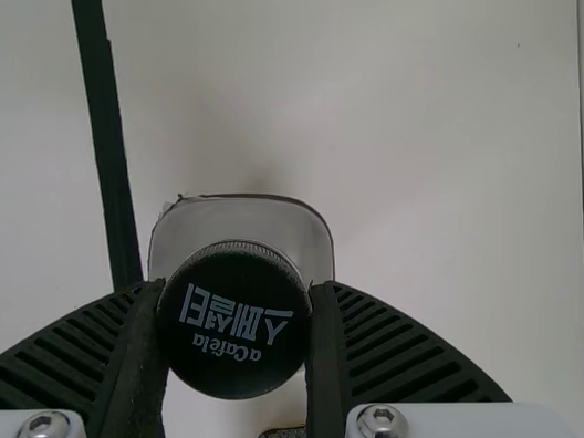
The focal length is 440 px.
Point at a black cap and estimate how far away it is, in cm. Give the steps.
Location: (230, 344)
Opposite edges: (228, 398), (237, 242)
Span in pixels = sqrt((237 - 228)**2 + (398 - 242)**2) = 156 px
Real span ~ 3.9 cm
Depth = focal length * real span / span in pixels = 440 * 3.9 / 156 = 11.0 cm
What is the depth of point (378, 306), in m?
0.105
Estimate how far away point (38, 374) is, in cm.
8.0
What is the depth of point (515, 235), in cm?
29.2
